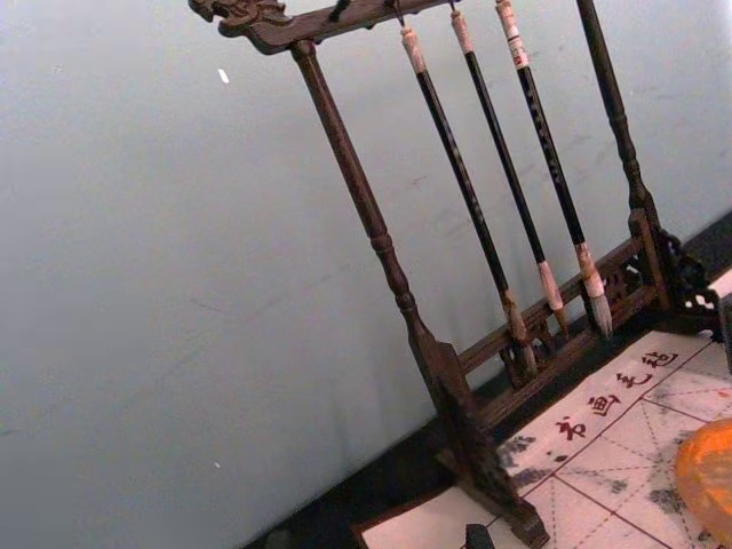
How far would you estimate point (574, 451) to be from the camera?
26.1 cm

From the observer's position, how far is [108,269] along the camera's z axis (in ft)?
1.064

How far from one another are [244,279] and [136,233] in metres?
0.084

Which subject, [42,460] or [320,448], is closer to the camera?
[42,460]

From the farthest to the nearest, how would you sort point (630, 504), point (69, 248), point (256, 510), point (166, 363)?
point (256, 510), point (166, 363), point (69, 248), point (630, 504)

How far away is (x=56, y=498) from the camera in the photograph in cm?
32.9

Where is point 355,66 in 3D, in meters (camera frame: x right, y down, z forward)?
(-0.010, -0.165, 0.370)

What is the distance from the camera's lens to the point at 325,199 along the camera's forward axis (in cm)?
37.3

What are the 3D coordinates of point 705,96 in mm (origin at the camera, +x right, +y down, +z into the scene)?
(395, -201, 523)

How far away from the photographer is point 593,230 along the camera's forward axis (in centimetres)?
48.4

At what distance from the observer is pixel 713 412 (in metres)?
0.247

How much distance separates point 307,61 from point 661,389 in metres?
0.281

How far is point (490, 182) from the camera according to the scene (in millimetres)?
432

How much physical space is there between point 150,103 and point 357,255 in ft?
0.636

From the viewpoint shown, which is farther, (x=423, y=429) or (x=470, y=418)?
(x=423, y=429)

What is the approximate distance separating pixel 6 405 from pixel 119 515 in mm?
119

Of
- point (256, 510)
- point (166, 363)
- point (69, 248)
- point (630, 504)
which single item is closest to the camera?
point (630, 504)

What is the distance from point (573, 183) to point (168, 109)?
0.387 m

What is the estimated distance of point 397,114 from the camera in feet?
1.275

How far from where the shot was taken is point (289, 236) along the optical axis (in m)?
0.366

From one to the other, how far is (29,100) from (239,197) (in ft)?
0.481

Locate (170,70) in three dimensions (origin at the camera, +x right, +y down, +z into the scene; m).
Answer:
(-0.142, -0.142, 0.322)

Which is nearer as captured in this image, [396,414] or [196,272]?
[196,272]
